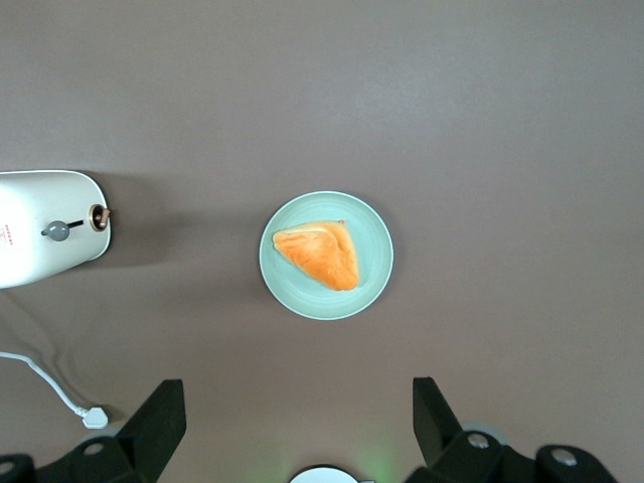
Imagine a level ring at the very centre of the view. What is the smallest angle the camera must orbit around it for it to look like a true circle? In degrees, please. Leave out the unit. 13
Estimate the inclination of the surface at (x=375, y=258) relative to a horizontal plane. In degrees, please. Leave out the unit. 10
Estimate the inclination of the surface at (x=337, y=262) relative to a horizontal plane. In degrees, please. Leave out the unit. 25
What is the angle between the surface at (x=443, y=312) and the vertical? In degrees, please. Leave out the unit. 90
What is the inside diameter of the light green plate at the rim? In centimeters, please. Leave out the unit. 18.4
